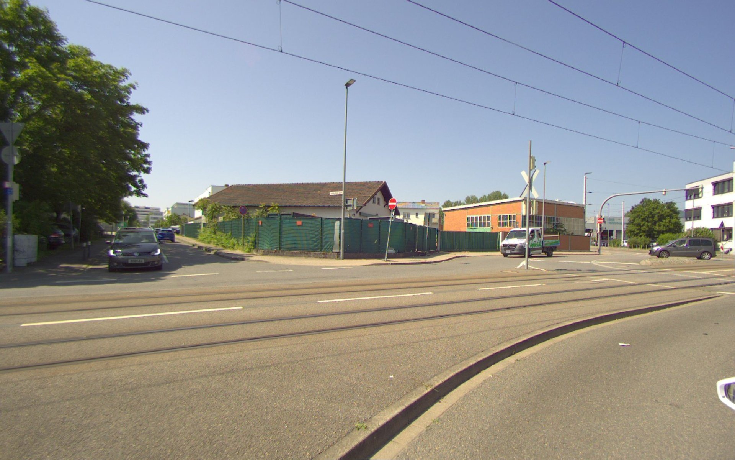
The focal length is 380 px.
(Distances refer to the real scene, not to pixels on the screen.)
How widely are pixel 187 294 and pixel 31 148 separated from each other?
17864 millimetres

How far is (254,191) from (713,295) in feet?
140

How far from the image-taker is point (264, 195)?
43153 mm

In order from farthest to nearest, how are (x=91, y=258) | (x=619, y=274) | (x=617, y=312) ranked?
(x=91, y=258) > (x=619, y=274) > (x=617, y=312)

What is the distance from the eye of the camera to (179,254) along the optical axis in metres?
19.6

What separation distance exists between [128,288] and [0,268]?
748 centimetres

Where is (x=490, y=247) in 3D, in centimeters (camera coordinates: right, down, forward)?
(1202, 142, 3768)

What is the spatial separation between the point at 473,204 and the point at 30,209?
139ft

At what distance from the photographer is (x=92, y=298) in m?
6.97

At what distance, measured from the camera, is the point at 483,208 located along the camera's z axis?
46504 millimetres

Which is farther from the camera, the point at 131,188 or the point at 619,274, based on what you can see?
the point at 131,188

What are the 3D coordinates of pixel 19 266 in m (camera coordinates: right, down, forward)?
(-11.66, 1.06, 12.53)

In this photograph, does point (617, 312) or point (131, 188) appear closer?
point (617, 312)

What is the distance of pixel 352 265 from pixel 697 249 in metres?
31.6

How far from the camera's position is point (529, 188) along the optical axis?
54.3ft

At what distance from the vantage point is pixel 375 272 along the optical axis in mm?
14130

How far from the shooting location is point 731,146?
24558 millimetres

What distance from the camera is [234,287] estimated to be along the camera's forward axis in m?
8.69

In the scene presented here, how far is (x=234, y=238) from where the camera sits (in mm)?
27892

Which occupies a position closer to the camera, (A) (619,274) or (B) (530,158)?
(A) (619,274)

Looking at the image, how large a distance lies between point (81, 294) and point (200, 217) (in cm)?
4039

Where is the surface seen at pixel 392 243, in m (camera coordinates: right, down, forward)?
(1.37, 0.64, 23.69)

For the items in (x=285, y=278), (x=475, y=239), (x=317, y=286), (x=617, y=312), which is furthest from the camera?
(x=475, y=239)
